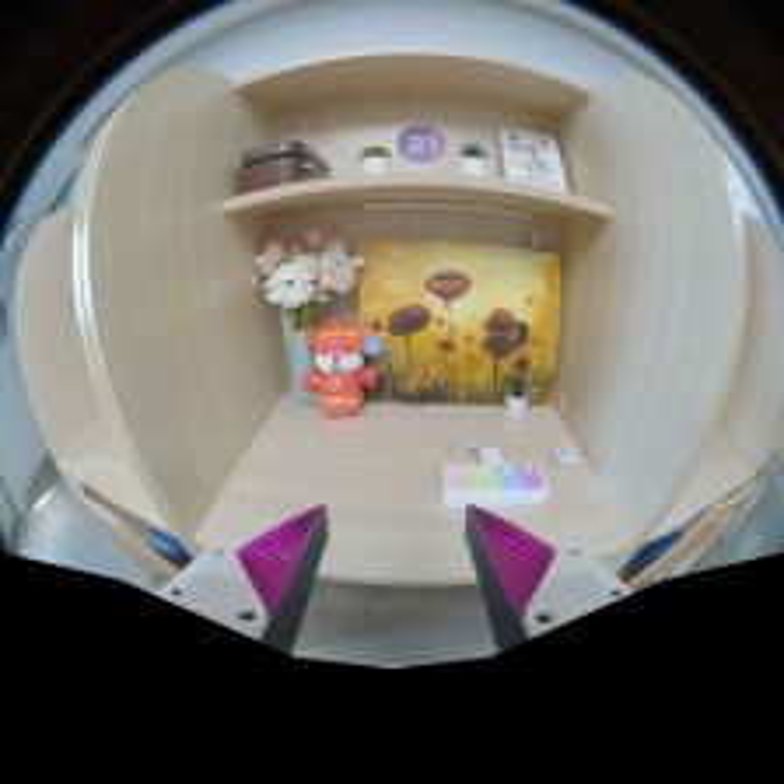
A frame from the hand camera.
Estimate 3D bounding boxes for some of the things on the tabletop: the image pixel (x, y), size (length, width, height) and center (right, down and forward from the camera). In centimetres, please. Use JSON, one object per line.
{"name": "white pill organizer", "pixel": [463, 484], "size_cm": [18.1, 6.4, 3.7], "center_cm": [17.9, 16.9, 48.9]}

